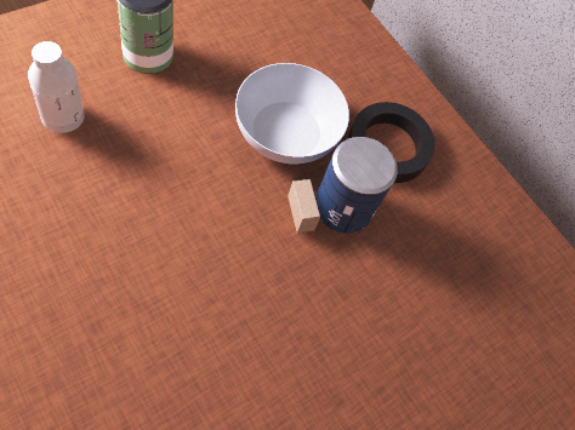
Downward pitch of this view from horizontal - 62°
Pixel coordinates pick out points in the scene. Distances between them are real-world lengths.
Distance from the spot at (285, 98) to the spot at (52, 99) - 11.6 inches
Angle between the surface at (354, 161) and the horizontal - 0°
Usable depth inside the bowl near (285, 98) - 1.9 inches
